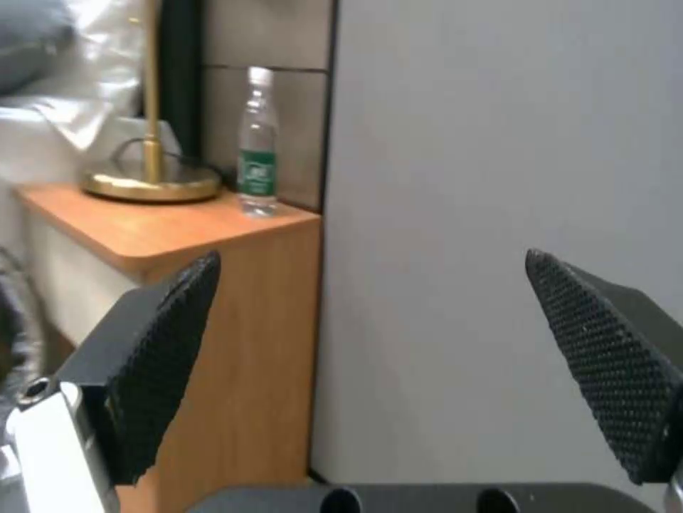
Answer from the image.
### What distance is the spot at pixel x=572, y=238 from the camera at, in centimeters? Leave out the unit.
41.5

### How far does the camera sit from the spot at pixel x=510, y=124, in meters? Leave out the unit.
0.440

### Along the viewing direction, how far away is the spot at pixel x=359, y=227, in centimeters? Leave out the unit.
59.5

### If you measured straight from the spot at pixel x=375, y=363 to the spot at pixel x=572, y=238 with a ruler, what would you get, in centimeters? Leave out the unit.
33.4

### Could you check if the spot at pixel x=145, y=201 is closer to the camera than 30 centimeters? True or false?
False.

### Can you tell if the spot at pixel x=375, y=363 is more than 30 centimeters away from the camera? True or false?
True.

